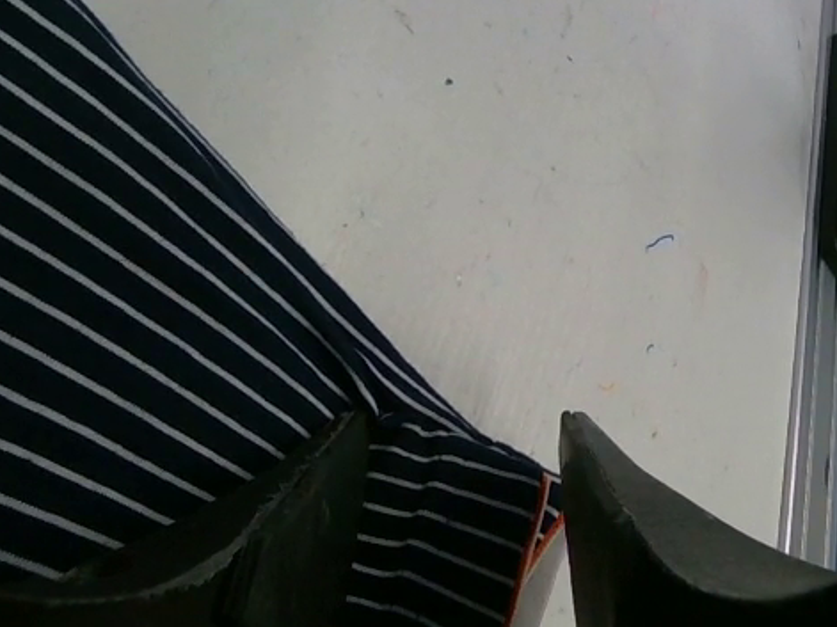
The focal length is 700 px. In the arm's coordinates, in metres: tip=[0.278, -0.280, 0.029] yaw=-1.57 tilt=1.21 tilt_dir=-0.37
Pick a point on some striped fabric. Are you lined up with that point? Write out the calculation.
Striped fabric: pixel (139, 338)
Where the gripper would land if lowered vertically: (429, 424)
Offset right in the picture: about -0.062 m
Offset up in the picture: about 0.012 m
Picture right, in the arm's axes = (cos(yaw), sin(yaw)) = (cos(-1.57), sin(-1.57)) = (0.001, -1.000)
Picture up, in the arm's axes = (-sin(yaw), cos(yaw)) = (1.000, 0.001)
Move = offset right * picture right + offset up * picture up = -0.062 * (0.001, -1.000) + 0.012 * (1.000, 0.001) = (0.012, 0.062) m
New position = tip + move = (0.278, -0.280) + (0.012, 0.062) = (0.290, -0.218) m
Length of the move = sqrt(0.012^2 + 0.062^2) = 0.063 m
Lined up (within 0.02 m)? 0.063 >= 0.02, so no
